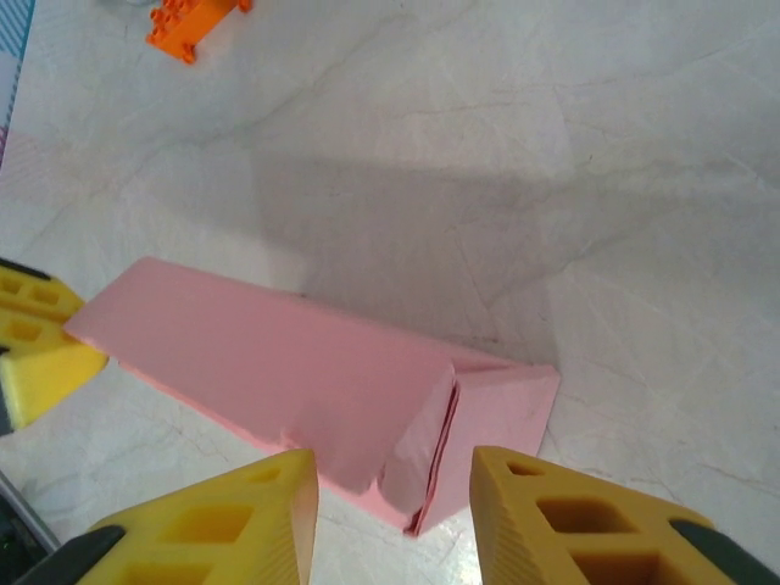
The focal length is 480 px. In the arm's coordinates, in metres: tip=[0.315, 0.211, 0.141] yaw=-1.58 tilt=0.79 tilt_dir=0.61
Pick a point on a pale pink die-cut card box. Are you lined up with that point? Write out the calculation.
Pale pink die-cut card box: at (391, 405)
Where the gripper would land if lowered vertically: (460, 449)
Gap right in the picture ≈ -0.012 m
Gap up in the picture ≈ 0.012 m
Picture right, in the arm's axes = (cos(yaw), sin(yaw)) = (cos(-1.58), sin(-1.58)) = (-0.009, -1.000)
Picture up, in the arm's axes = (-sin(yaw), cos(yaw)) = (1.000, -0.009)
Move = gap right × picture right + gap up × picture up = -0.012 × (-0.009, -1.000) + 0.012 × (1.000, -0.009) = (0.012, 0.012) m
Target = tip + move = (0.315, 0.211) + (0.012, 0.012) = (0.327, 0.223) m
Distance to move = √(0.012² + 0.012²) = 0.017 m
Lined up (within 0.02 m)? 0.017 < 0.02, so yes
